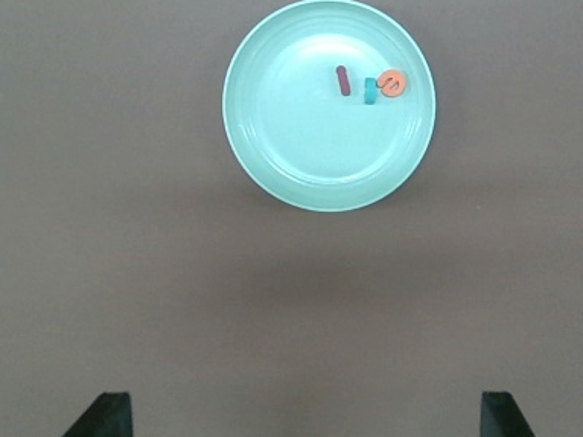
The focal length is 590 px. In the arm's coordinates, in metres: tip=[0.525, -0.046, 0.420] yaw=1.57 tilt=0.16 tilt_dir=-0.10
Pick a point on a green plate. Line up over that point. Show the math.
Green plate: pixel (326, 151)
Going straight down, the gripper lands at: (341, 139)
Error right in the picture ≈ -0.015 m
Error up in the picture ≈ -0.011 m
Picture right, in the arm's axes = (cos(yaw), sin(yaw)) = (cos(1.57), sin(1.57)) = (0.001, 1.000)
Picture up, in the arm's axes = (-sin(yaw), cos(yaw)) = (-1.000, 0.001)
Move = error right * picture right + error up * picture up = -0.015 * (0.001, 1.000) + (-0.011) * (-1.000, 0.001) = (0.011, -0.015) m
Goal = tip + move = (0.525, -0.046) + (0.011, -0.015) = (0.536, -0.061) m
Distance to move = sqrt(0.011^2 + (-0.015)^2) = 0.019 m
Already lined up (within 0.02 m)? 0.019 < 0.02, so yes
